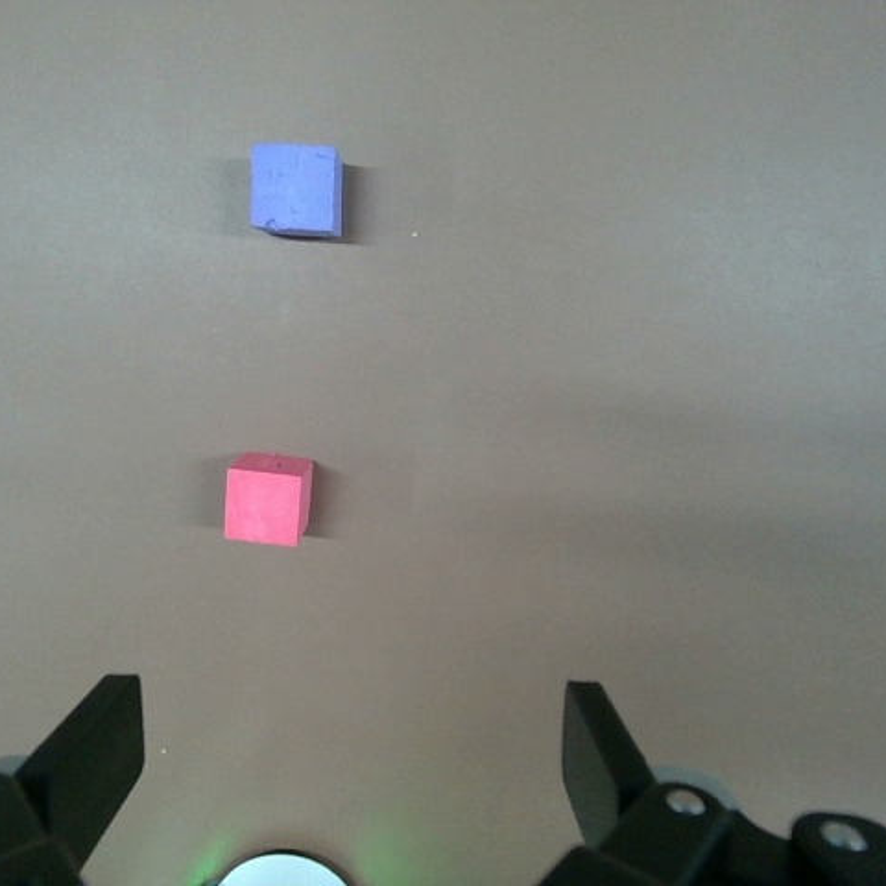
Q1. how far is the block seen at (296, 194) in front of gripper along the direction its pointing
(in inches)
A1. 14.8 in

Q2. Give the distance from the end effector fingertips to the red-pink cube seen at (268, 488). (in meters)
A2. 0.416 m

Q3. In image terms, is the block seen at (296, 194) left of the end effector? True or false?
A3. true

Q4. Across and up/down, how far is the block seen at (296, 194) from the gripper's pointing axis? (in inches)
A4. 2.6 in left / 8.5 in up

